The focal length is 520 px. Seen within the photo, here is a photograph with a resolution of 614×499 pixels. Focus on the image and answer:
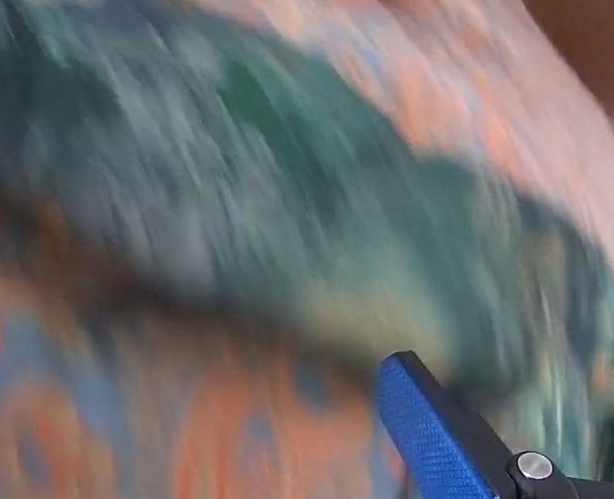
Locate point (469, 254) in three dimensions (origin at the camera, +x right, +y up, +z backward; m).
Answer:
(0.089, -0.003, -0.272)

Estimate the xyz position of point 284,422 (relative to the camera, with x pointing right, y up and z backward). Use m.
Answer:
(-0.006, -0.060, -0.176)

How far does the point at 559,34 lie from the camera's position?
1669 mm

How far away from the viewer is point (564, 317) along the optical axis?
0.35 metres

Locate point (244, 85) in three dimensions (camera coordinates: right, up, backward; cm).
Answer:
(-2.3, 6.5, -19.9)

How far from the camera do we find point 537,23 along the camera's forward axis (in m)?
1.66

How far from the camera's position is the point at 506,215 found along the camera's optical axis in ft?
1.13

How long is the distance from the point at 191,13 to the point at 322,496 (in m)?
0.20

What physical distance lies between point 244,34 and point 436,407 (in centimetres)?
18.4

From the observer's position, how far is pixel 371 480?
7.73 inches

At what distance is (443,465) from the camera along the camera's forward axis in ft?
0.28

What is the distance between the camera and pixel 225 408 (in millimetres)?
161

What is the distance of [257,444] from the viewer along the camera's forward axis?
16.4 centimetres

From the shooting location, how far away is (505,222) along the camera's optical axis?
0.33 m
